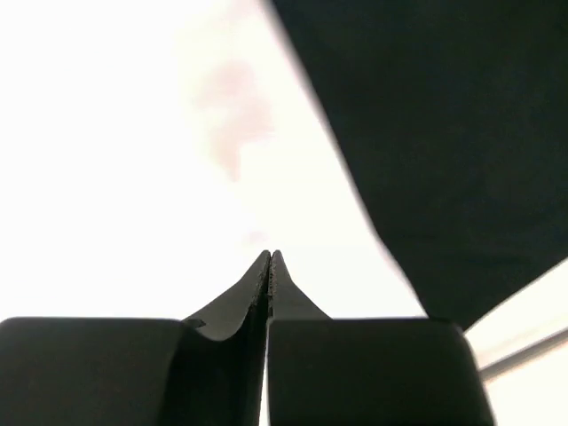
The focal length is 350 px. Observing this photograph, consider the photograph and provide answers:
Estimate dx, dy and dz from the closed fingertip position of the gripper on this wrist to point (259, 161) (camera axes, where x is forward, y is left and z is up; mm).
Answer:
(28, 6, 45)

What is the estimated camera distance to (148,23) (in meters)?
0.137

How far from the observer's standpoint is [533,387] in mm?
375

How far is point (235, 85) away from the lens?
0.515 ft

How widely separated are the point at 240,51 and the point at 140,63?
42 mm

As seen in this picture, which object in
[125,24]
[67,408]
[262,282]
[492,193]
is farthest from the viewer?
[492,193]

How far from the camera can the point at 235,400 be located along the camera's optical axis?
6.1 centimetres

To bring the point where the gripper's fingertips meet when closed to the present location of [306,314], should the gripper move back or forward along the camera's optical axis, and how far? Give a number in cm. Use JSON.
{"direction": "back", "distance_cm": 6.9}

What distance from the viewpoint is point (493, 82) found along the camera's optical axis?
7.31 inches

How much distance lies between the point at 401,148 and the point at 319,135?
49 mm

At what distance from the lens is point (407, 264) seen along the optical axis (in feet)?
0.783

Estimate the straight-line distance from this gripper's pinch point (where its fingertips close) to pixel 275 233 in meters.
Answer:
0.052

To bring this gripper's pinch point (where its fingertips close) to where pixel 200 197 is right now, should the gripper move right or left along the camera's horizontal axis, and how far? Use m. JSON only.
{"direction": "left", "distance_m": 0.037}

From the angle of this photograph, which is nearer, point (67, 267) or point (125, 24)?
point (125, 24)

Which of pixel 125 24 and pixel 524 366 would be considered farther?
pixel 524 366

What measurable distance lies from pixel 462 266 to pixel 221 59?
0.215 metres

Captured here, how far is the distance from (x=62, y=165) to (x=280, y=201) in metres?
0.105

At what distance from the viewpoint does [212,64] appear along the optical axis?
0.492 ft

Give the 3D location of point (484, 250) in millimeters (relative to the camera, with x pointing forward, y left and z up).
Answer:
(250, -145, -25)

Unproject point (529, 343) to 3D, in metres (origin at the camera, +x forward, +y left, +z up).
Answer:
(0.338, -0.240, -0.124)

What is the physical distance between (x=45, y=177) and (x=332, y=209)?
144mm

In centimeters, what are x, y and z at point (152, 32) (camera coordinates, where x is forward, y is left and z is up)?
(13.9, 5.3, 7.4)

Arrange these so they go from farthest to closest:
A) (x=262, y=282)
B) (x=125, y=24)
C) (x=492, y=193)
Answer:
(x=492, y=193), (x=125, y=24), (x=262, y=282)

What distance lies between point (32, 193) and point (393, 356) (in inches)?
6.99

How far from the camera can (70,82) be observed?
0.459ft

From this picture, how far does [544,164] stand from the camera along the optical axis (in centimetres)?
22.5

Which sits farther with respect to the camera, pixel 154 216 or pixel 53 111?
pixel 154 216
